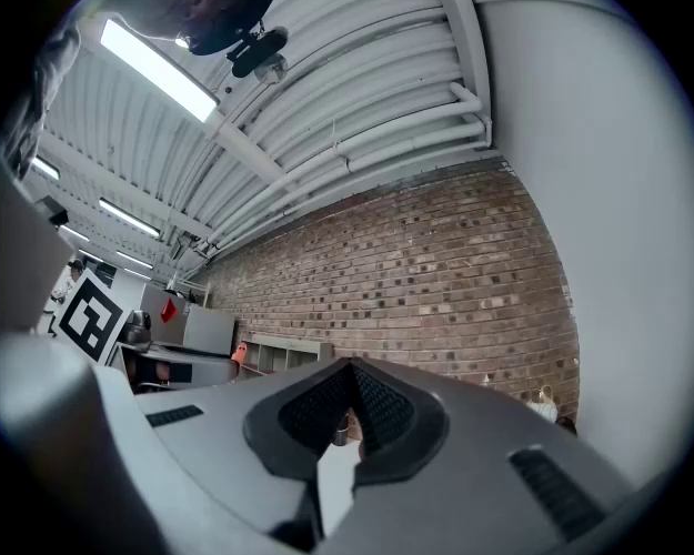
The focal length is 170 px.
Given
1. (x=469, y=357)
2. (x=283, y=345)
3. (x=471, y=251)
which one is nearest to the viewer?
(x=469, y=357)

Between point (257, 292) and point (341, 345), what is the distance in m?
1.16

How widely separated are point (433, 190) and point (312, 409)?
1.32 m

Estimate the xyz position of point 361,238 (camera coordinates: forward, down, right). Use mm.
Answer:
(1192, -285, 104)

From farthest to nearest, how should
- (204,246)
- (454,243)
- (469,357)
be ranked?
(204,246), (454,243), (469,357)

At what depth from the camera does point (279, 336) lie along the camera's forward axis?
4.191 ft

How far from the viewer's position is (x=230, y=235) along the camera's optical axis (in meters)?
1.97

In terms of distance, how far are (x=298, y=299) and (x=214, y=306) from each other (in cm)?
187.5

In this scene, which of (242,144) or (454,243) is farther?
(242,144)

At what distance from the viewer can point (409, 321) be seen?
84.2 cm

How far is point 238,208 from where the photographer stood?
197.5 centimetres

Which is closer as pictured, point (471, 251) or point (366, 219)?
point (471, 251)

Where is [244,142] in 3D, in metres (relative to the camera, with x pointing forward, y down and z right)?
(1.102, -1.177, -0.899)

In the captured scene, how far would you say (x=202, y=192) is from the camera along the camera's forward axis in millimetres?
1755

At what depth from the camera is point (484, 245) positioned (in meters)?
0.75

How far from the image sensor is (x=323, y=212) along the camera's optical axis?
1.53 metres

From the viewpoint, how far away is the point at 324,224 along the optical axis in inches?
57.14

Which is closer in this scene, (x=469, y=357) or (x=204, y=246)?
(x=469, y=357)

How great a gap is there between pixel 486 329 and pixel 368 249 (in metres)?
0.83

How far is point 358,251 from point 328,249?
0.914 ft

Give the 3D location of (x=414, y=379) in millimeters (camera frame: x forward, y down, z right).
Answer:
(75, 52, 34)

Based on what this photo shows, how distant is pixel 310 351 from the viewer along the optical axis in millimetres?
913

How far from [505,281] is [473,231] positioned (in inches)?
13.04
